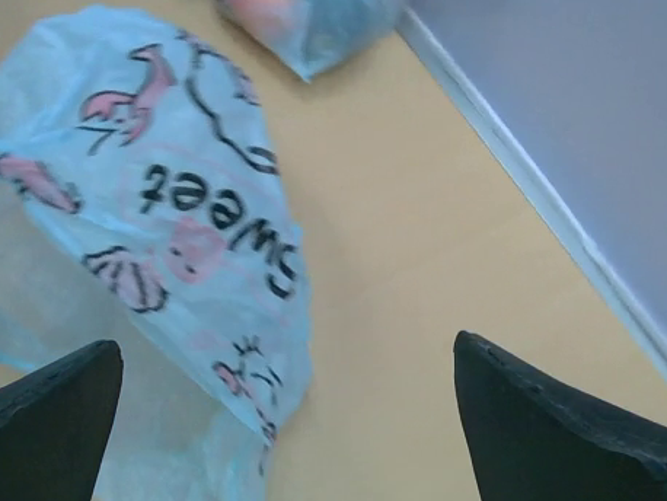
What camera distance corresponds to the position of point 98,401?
130 millimetres

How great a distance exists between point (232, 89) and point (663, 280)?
0.456 m

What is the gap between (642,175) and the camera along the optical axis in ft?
1.806

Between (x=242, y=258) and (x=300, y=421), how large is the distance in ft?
0.659

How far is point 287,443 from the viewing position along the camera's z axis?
469 millimetres

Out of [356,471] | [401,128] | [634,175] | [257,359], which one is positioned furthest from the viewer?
[401,128]

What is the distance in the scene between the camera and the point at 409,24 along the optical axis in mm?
725

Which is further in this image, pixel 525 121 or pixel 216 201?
pixel 525 121

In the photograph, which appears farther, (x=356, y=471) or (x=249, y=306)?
(x=356, y=471)

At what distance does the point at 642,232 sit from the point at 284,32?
1.345 ft

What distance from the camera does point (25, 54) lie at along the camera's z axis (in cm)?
34.3

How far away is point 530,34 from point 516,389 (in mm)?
575

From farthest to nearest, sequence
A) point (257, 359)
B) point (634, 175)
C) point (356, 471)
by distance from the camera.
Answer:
point (634, 175), point (356, 471), point (257, 359)

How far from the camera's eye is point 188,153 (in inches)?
13.25

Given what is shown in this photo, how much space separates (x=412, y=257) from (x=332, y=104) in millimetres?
198

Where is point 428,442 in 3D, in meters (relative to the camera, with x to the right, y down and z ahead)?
(0.082, 0.165, 0.494)

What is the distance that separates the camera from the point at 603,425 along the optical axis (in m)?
0.088

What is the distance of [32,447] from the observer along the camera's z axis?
9.8cm

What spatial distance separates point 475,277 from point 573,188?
0.156 m

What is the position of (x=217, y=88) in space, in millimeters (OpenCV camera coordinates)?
(-73, -101, 361)

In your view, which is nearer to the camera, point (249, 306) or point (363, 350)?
point (249, 306)

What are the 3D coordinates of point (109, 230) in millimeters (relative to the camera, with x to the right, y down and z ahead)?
(-119, -10, 301)

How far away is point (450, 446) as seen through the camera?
0.495m
